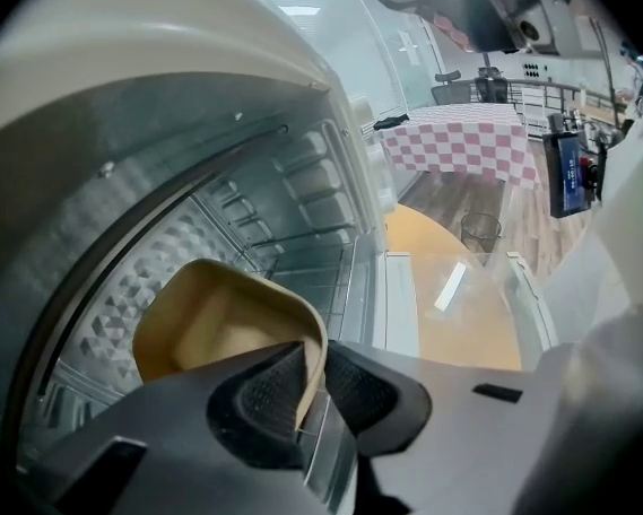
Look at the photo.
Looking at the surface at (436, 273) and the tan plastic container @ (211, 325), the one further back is the surface at (436, 273).
